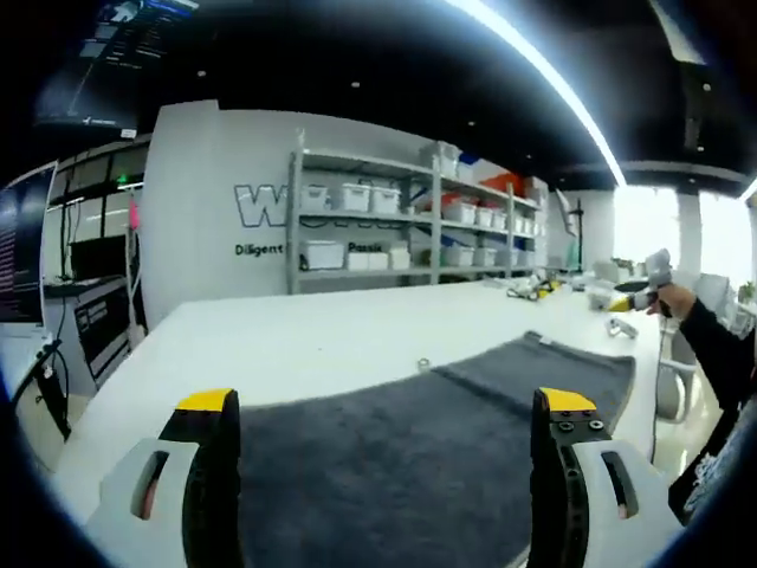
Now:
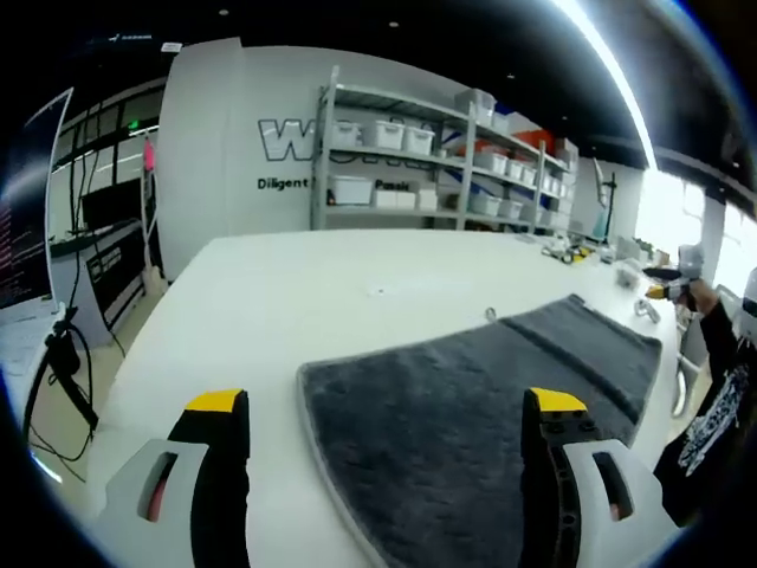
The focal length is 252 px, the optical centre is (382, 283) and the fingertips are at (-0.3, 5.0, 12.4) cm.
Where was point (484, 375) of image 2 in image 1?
[389, 424]
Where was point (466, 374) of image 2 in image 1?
[371, 423]
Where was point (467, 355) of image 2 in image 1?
[379, 406]
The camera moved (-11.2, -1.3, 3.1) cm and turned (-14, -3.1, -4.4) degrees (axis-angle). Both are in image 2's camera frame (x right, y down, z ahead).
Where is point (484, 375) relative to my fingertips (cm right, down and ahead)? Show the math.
In image 1: (389, 424)
Lens distortion: too large to triangulate
Depth: about 28.3 cm
Right of the camera: about 12.8 cm
Down from the camera: about 11.7 cm
Offset = (right, down, depth) - fingertips = (12.8, 11.7, 28.3) - (-0.3, 5.0, 12.4) = (13.1, 6.7, 15.9) cm
Between the fingers? no
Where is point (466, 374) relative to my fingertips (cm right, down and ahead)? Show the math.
In image 1: (371, 423)
Lens distortion: too large to triangulate
Depth: about 28.4 cm
Right of the camera: about 10.4 cm
Down from the camera: about 11.3 cm
Offset = (right, down, depth) - fingertips = (10.4, 11.3, 28.4) - (-0.3, 5.0, 12.4) = (10.7, 6.3, 16.0) cm
Between the fingers? no
